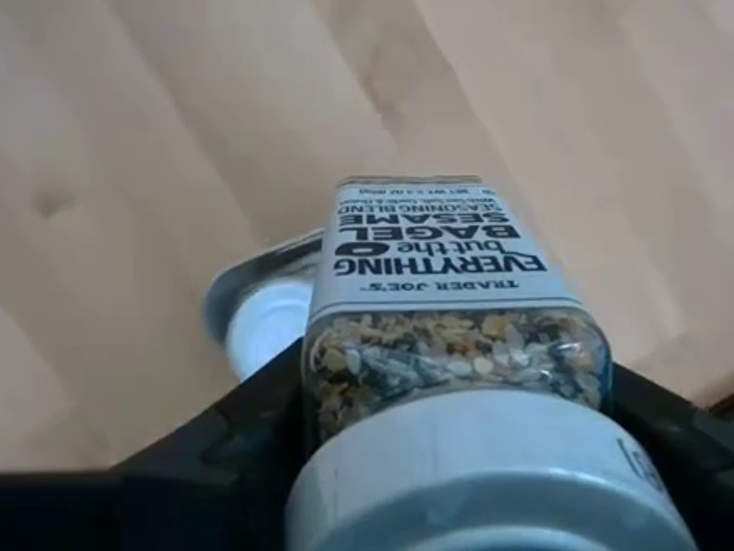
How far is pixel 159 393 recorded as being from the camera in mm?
324

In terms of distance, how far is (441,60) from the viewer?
300mm

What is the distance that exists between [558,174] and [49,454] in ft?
1.112

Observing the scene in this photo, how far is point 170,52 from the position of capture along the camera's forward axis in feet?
0.984

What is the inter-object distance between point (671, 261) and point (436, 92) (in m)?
0.170

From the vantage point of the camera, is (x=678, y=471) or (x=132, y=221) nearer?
(x=678, y=471)

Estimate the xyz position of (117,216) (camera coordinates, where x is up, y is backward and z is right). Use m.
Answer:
(0.033, -0.311, -0.139)

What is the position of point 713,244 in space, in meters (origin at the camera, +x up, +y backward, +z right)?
(0.018, -0.314, 0.206)

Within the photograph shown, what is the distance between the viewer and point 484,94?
0.303m

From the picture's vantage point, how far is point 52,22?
11.73 inches

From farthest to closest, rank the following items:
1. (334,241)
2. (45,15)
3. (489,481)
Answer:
(45,15) → (334,241) → (489,481)

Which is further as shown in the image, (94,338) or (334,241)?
(94,338)

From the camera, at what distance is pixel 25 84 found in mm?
302

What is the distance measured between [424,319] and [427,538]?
1.15 inches

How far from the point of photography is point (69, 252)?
31.3 centimetres

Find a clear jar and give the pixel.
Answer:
[447,328]

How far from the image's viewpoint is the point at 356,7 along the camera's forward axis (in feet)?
0.974

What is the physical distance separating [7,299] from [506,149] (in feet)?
0.969
